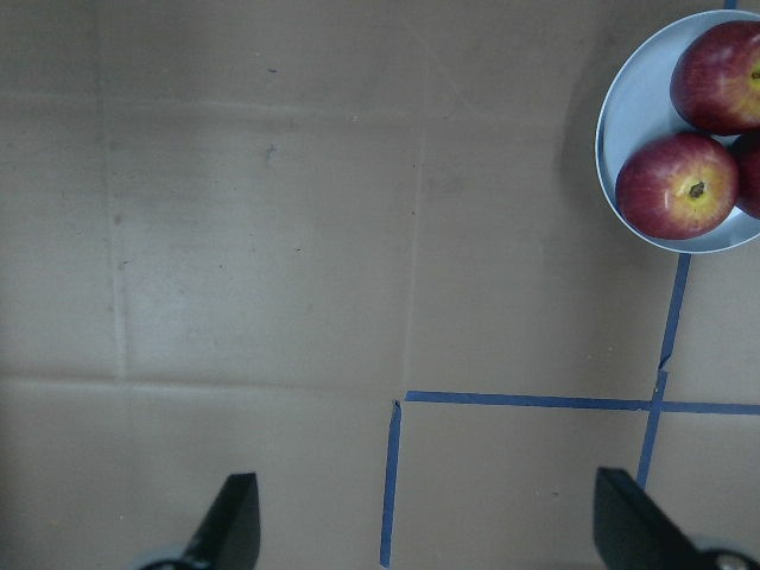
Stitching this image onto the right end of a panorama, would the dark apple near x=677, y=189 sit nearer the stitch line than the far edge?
no
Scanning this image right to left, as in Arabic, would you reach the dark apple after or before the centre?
before
